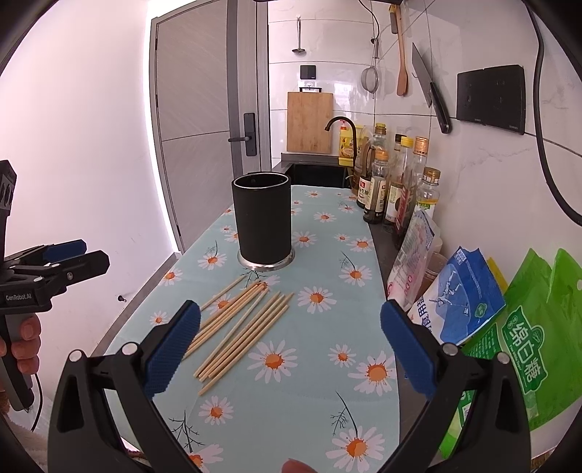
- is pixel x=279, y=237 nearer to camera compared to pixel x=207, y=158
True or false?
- true
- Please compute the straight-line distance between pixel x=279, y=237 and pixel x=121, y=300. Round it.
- 155 cm
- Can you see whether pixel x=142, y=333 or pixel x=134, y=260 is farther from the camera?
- pixel x=134, y=260
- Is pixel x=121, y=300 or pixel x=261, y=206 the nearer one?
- pixel x=261, y=206
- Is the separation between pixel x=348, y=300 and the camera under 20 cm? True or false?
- false
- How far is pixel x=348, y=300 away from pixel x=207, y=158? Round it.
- 140 cm
